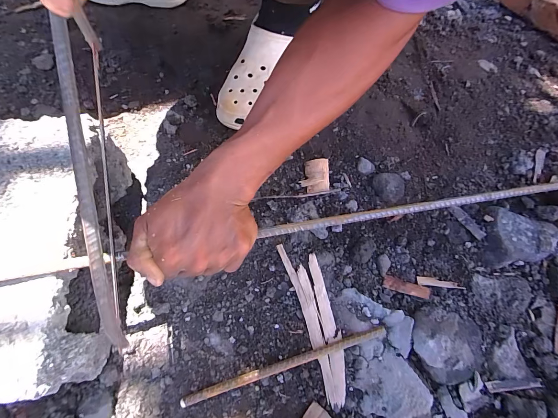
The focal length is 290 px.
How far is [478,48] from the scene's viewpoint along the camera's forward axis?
53.1cm

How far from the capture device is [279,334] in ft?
1.163

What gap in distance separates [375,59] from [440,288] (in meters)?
0.280

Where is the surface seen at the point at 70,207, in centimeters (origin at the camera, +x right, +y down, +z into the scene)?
(-20.9, -0.1, 28.7)

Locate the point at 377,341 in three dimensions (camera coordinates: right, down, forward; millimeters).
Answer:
(118, 160, 344)

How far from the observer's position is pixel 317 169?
42.2 centimetres

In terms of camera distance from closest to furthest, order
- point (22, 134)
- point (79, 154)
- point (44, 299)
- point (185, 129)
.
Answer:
1. point (79, 154)
2. point (44, 299)
3. point (22, 134)
4. point (185, 129)

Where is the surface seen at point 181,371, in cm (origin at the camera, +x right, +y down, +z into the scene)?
(-11.6, 19.3, 34.0)

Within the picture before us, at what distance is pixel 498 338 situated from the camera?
1.082ft

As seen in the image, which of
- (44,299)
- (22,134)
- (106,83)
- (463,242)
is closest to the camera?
(44,299)

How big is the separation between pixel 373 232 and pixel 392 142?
5.53 inches

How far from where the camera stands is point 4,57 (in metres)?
0.575

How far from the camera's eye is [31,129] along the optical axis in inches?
12.55

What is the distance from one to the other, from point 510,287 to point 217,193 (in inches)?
14.36

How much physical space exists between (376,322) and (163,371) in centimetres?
26.2

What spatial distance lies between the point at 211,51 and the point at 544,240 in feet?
2.036

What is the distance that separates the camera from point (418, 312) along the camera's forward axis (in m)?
0.343

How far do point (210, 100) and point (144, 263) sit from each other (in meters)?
0.339

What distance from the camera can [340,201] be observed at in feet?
1.331

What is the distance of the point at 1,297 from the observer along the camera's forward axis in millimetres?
254

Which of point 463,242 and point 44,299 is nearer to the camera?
point 44,299

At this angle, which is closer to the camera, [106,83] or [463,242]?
[463,242]

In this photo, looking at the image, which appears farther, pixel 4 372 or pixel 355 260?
pixel 355 260
